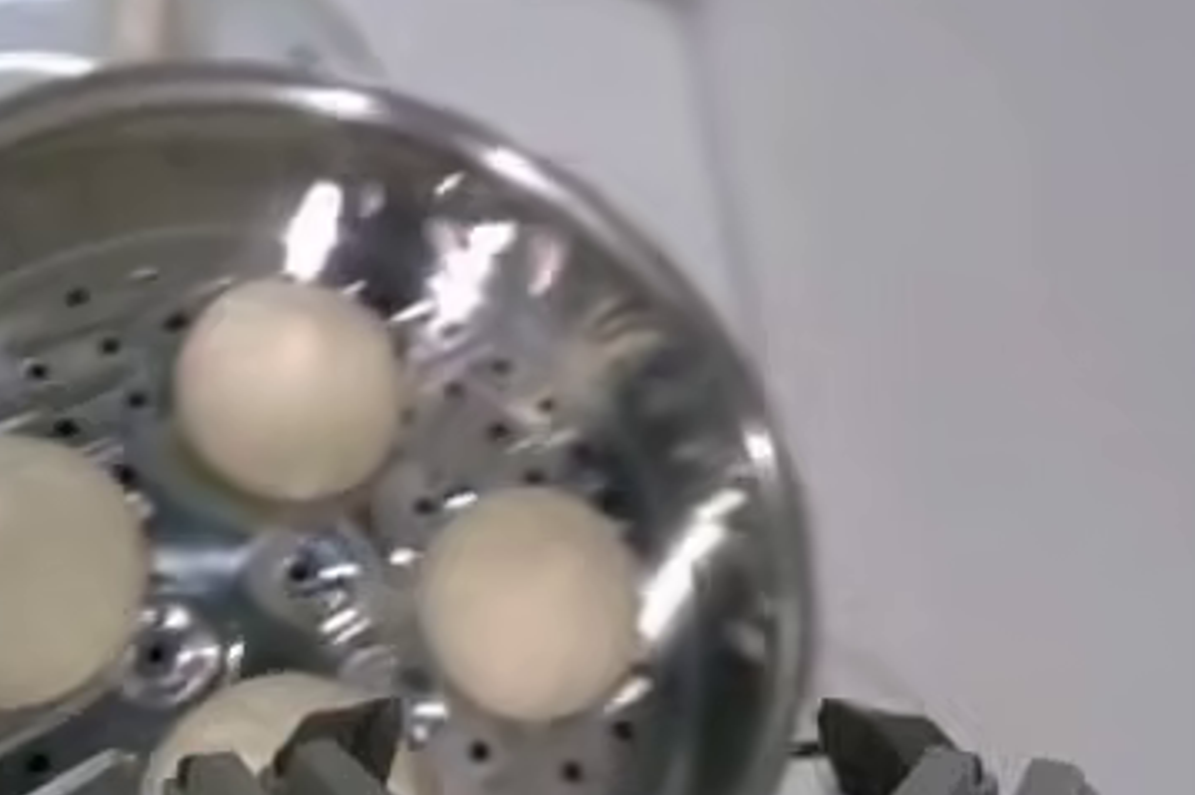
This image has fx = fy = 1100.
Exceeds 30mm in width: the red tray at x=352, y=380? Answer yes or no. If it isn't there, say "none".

none

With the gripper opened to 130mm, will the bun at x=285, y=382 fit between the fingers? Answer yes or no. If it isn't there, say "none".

Yes

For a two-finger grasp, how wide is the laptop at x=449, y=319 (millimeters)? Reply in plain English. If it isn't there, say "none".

none

